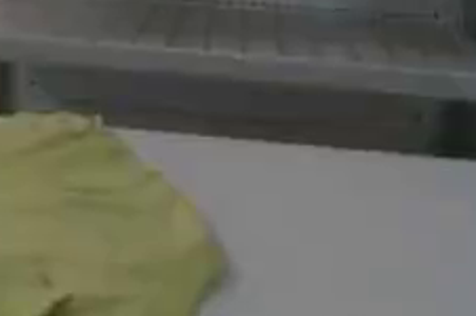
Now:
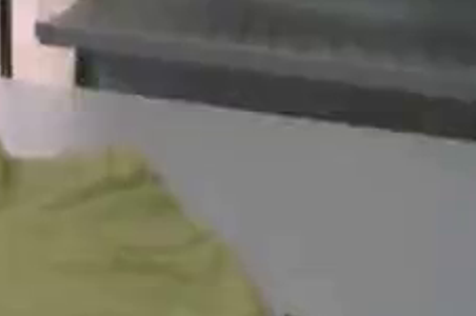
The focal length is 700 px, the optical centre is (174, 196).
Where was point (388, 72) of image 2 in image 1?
[338, 69]
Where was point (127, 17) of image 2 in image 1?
[40, 19]
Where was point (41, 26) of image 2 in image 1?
out of view
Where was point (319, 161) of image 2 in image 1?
[247, 205]
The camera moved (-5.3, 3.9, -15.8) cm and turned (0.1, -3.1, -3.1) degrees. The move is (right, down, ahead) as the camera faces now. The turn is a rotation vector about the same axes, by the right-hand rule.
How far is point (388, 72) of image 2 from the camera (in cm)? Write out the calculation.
Match in image 1: (338, 69)
Lens distortion: small
Corrected for the turn = (338, 69) rotated by (-0.1, 3.1, 3.1) degrees = (385, 79)
Parallax in y = 79 − 72 = 7 px, too small to triangulate
Depth by eye ≈ 117.5 cm
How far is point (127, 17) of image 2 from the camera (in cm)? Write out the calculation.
Match in image 1: (40, 19)
Lens distortion: small
Corrected for the turn = (40, 19) rotated by (-0.1, 3.1, 3.1) degrees = (89, 16)
Parallax in x = 89 − 127 = -38 px
Pixels from centre = 89 − 174 = -85 px
Depth = (focal length × move right − pixels from centre × move ahead) ÷ parallax = (700 × (-5.3) − (-85) × (-15.8)) ÷ (-38) = (-3710 − 1343) ÷ (-38) = -5053 ÷ (-38) = 133.0 cm
